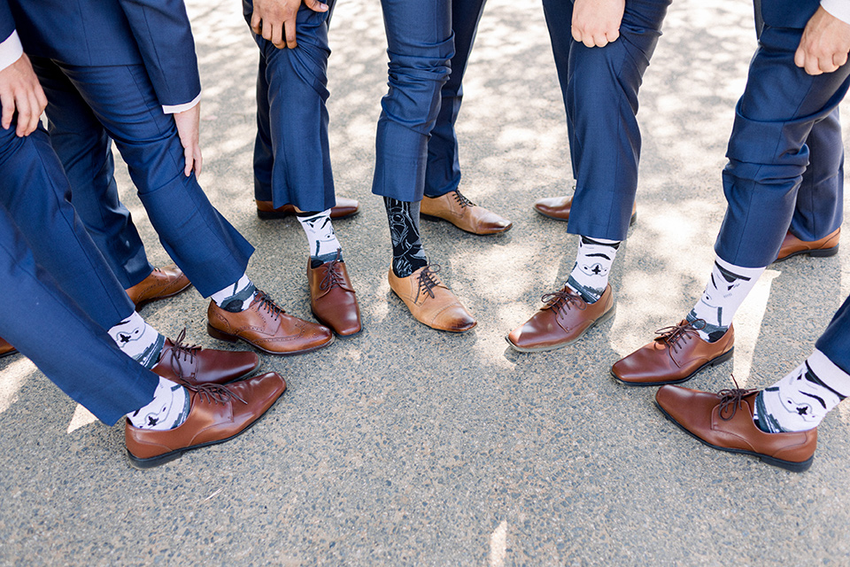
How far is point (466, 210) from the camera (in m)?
2.29
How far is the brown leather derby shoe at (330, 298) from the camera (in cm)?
194.1
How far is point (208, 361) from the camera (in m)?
1.71
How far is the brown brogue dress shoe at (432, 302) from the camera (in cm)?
190.9
